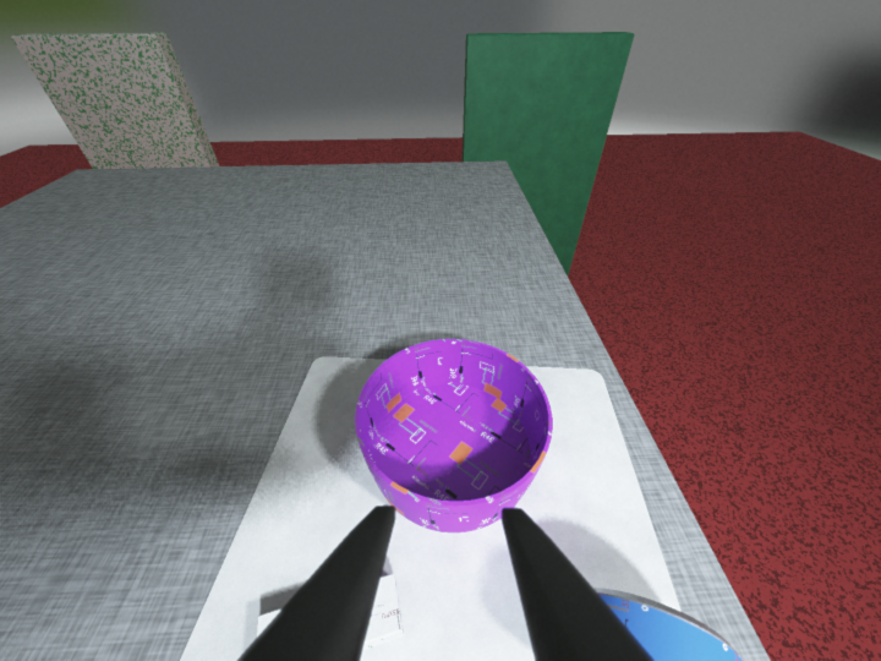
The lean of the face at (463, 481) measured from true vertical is 90°.
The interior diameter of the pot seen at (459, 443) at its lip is 15.0 cm.
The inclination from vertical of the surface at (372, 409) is 5°.
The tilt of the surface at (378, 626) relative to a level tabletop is 0°.
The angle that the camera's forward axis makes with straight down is 48°.
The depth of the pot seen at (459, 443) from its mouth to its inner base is 5.9 cm.
